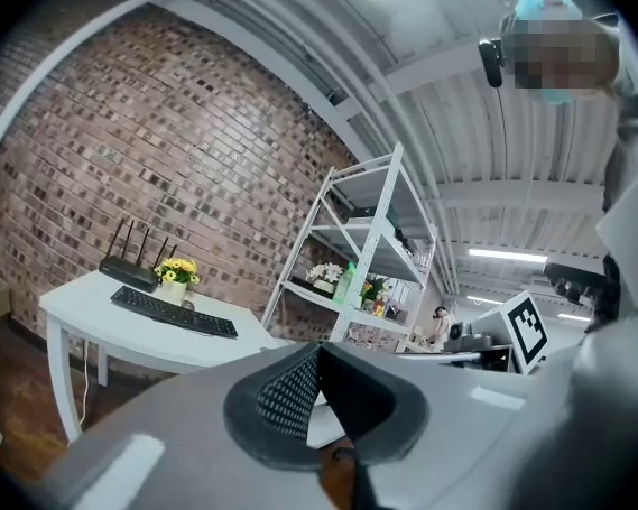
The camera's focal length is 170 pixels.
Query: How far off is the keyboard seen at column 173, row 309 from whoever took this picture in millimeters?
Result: ~463 millimetres
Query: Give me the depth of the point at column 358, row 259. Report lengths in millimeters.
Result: ~1513 millimetres
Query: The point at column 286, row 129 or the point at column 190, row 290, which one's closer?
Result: the point at column 190, row 290
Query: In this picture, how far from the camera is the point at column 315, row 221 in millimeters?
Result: ~1309 millimetres
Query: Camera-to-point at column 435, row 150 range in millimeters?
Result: ~1586 millimetres
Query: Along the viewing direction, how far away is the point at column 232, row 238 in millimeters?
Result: ~932 millimetres
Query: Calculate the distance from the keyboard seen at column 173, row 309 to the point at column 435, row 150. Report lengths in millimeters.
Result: ~2614 millimetres
